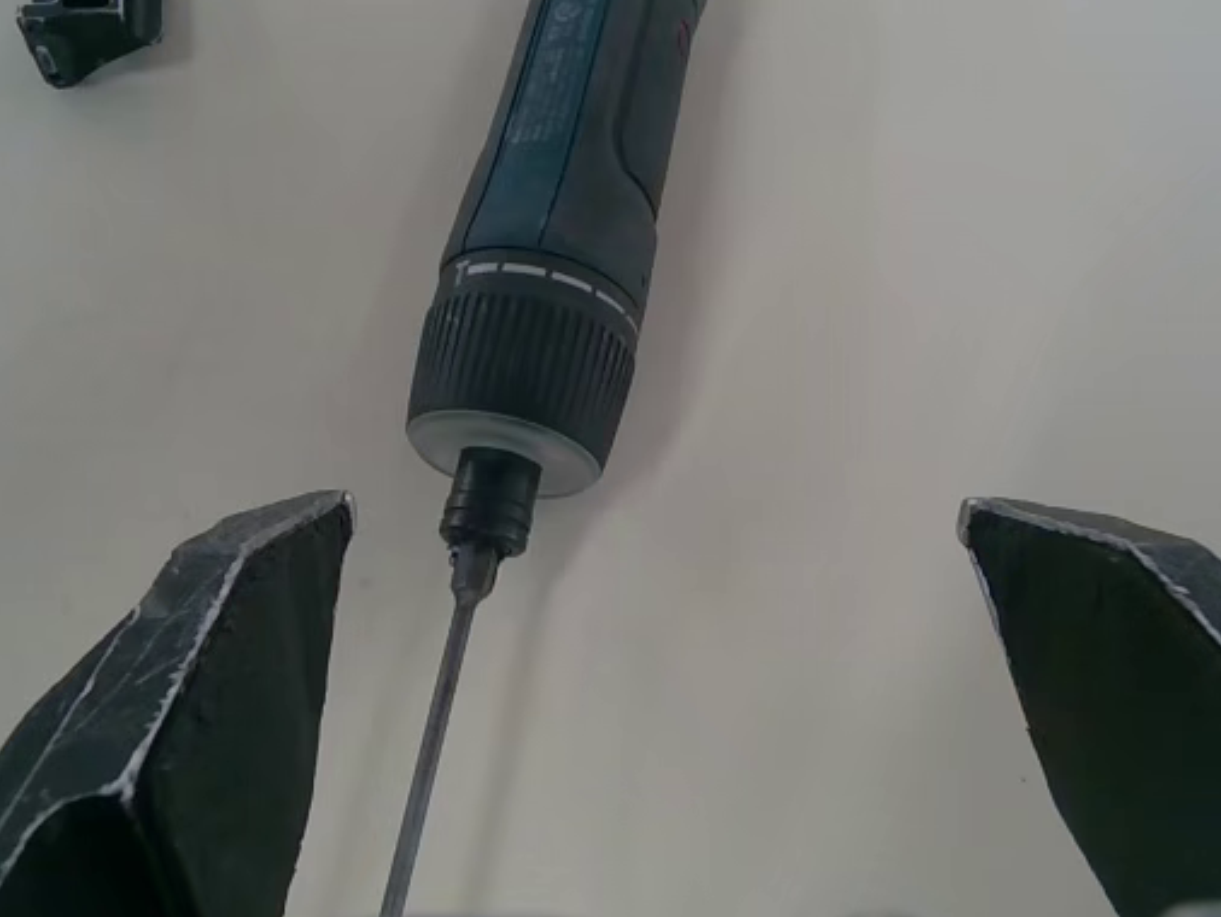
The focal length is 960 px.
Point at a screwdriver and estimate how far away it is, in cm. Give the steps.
Position in the image: (524, 363)
Edges: (417, 355), (625, 397)
Span in pixels = √((625 - 417)² + (397 - 355)²) = 212 px
Actual span ≈ 3.5 cm
Distance = focal length · actual span / span in pixels = 960 · 3.5 / 212 = 15.8 cm
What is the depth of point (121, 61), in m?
0.202
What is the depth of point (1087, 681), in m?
0.080
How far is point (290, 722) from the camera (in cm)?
8.0
